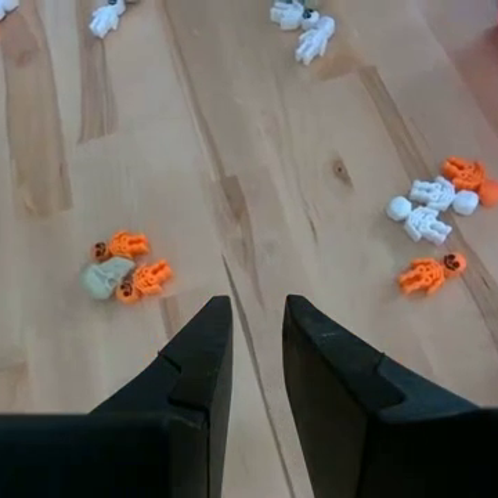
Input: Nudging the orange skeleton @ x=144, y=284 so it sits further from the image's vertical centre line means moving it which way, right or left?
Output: Left.
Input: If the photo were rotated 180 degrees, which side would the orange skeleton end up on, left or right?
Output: Right.
